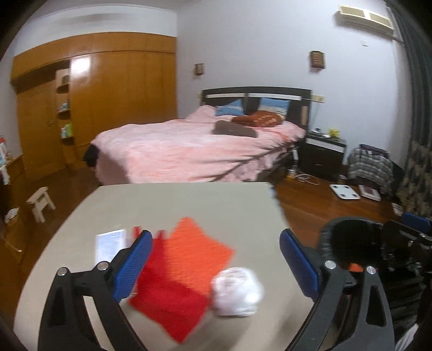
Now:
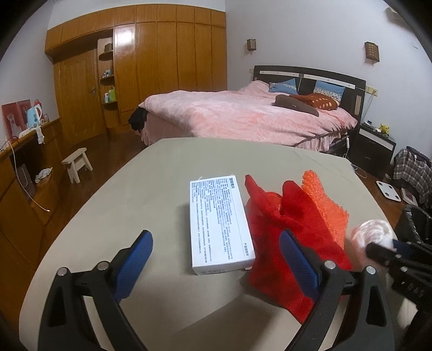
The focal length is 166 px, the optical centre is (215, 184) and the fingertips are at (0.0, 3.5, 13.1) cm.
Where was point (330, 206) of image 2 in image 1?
[201, 249]
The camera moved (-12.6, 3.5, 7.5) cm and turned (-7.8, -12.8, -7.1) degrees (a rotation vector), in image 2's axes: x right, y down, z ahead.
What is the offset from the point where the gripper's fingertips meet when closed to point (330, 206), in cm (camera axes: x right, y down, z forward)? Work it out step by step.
In image 1: (201, 249)
Lens distortion: too large to triangulate
Depth by eye ≈ 17.7 cm
Right of the camera ≈ 14.8 cm
Down from the camera ≈ 3.0 cm
Offset = (right, down, depth) - fingertips = (14.8, 3.0, 17.7) - (0.0, 3.5, 13.1) = (14.8, -0.5, 4.6) cm
Between the fingers? no
